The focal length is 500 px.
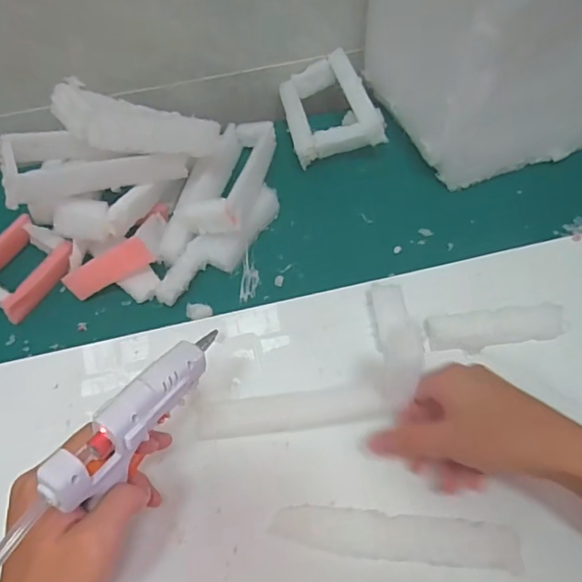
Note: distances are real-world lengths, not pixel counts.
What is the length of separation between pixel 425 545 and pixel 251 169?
0.38 metres

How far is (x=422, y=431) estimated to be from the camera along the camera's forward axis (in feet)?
1.16

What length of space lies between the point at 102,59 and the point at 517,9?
0.43m

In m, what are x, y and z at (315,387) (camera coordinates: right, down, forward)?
(0.021, 0.082, 0.427)

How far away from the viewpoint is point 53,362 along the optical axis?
1.455 ft

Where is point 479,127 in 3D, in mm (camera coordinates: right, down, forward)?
(185, -160, 493)

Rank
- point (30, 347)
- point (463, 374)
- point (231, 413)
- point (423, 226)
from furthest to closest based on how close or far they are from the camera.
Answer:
point (423, 226) > point (30, 347) > point (231, 413) > point (463, 374)

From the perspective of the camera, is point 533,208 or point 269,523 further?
point 533,208

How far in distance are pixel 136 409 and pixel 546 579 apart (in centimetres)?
28.9

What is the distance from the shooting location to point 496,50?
431mm

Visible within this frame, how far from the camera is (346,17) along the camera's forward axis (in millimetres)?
609

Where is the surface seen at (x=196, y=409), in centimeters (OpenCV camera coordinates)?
(-7.7, 9.6, 40.8)

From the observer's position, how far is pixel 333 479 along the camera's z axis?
38.4cm

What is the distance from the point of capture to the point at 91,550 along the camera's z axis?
271mm

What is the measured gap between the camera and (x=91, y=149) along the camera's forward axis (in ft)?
1.49

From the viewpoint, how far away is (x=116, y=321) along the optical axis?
0.48 m

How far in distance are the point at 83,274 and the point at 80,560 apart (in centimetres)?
27.1

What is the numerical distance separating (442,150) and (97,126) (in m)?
0.34

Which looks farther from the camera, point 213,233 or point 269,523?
point 213,233

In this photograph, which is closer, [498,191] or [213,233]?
[213,233]

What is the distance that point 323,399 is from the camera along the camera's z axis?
422 millimetres

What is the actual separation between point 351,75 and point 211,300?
322 millimetres

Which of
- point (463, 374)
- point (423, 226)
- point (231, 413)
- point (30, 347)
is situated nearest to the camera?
point (463, 374)
